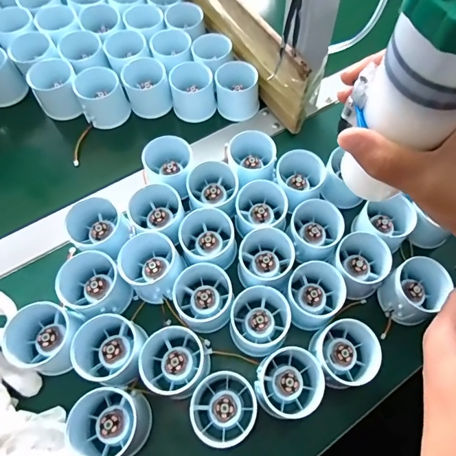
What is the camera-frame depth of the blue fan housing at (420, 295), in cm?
37.9
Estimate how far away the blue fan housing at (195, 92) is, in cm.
49.3
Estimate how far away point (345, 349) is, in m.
0.328
